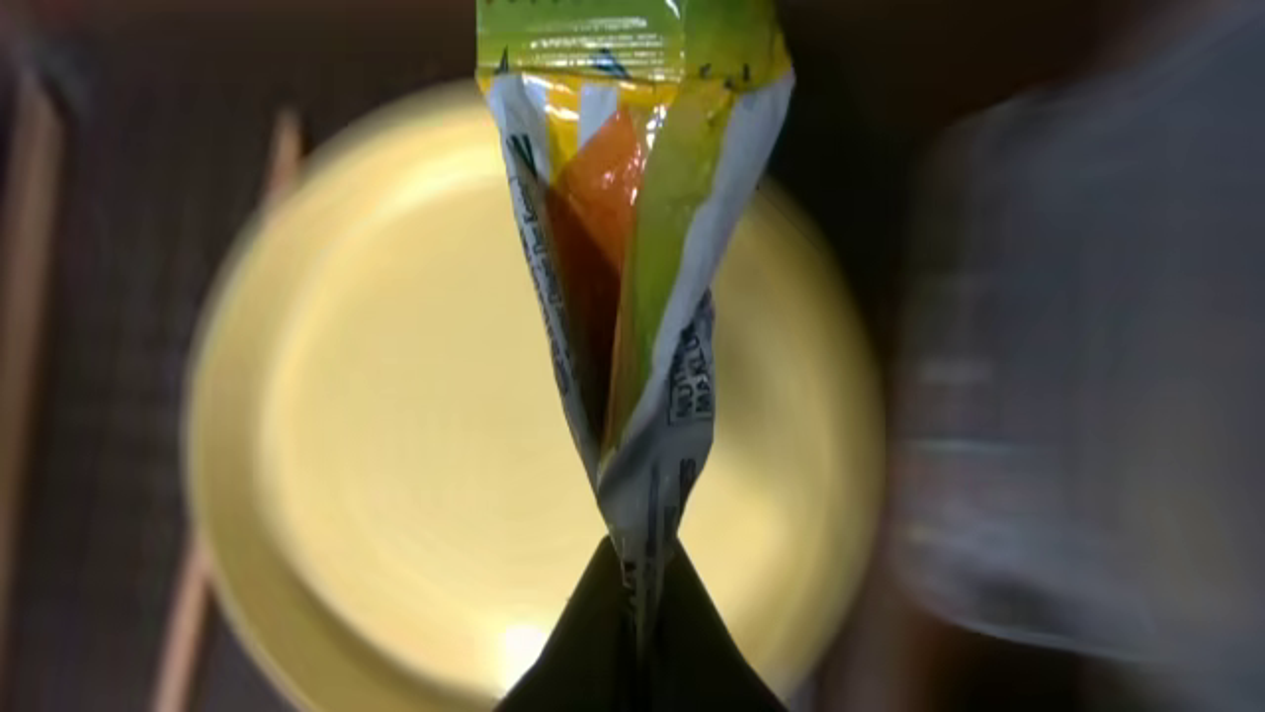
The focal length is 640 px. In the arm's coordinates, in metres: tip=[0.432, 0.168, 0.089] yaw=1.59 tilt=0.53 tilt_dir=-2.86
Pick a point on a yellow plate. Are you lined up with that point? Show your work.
Yellow plate: at (398, 507)
Spot straight below the gripper: (676, 501)
Gap right in the picture ≈ -0.087 m
Gap up in the picture ≈ -0.004 m
Picture right, in the arm's axes = (cos(yaw), sin(yaw)) = (cos(1.59), sin(1.59)) = (-0.019, 1.000)
Picture up, in the arm's axes = (-sin(yaw), cos(yaw)) = (-1.000, -0.019)
Move = gap right * picture right + gap up * picture up = -0.087 * (-0.019, 1.000) + (-0.004) * (-1.000, -0.019) = (0.006, -0.087) m
New position = tip + move = (0.432, 0.168) + (0.006, -0.087) = (0.438, 0.081) m
Distance to move = sqrt(0.006^2 + (-0.087)^2) = 0.087 m
Lined up (within 0.02 m)? 0.087 >= 0.02, so no
